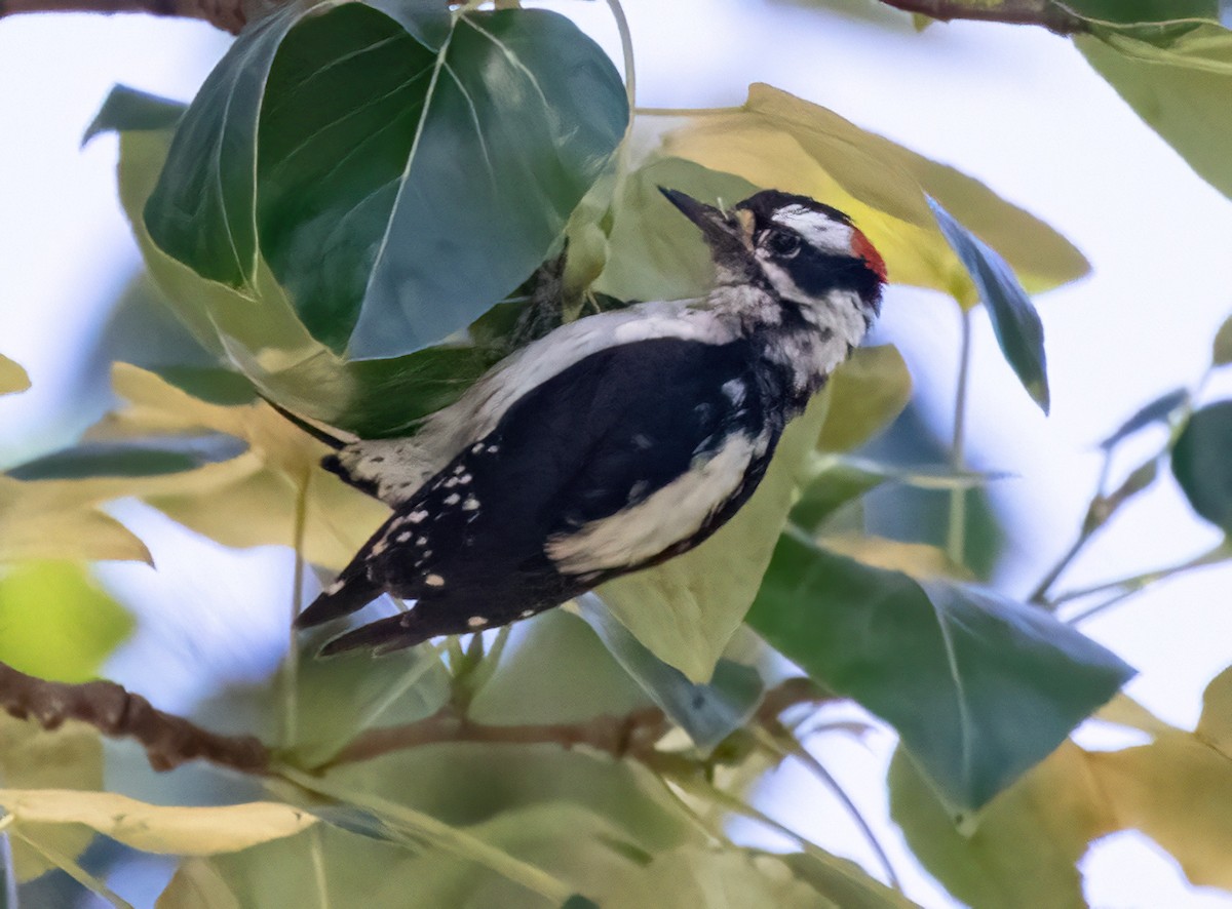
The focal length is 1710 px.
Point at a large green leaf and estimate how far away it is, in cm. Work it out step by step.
Pixel: (279, 326)
Opposite edges: (99, 116), (409, 426)
Size in the image = √((409 − 99)² + (426 − 116)²) = 438 px
Real size ≈ 8.4 cm
Distance from the camera = focal length × real size / size in the image = 1710 × 8.4 / 438 = 32.8 cm
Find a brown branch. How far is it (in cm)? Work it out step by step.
Pixel: (585, 733)
Opposite edges: (331, 762), (833, 696)
Size in the image = √((833 − 331)² + (762 − 696)²) = 506 px
Real size ≈ 12.0 cm
Distance from the camera = focal length × real size / size in the image = 1710 × 12.0 / 506 = 40.6 cm
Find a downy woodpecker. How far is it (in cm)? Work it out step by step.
Pixel: (608, 431)
Opposite edges: (326, 648), (874, 249)
Size in the image = √((874 − 326)² + (648 − 249)²) = 678 px
Real size ≈ 12.7 cm
Distance from the camera = focal length × real size / size in the image = 1710 × 12.7 / 678 = 32.0 cm
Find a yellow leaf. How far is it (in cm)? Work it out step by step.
Pixel: (875, 191)
Opposite edges: (701, 117), (1078, 276)
Size in the image = √((1078 − 701)² + (276 − 117)²) = 409 px
Real size ≈ 8.9 cm
Distance from the camera = focal length × real size / size in the image = 1710 × 8.9 / 409 = 37.2 cm
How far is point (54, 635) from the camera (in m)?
0.391
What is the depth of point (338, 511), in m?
0.358
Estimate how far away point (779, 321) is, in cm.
33.0
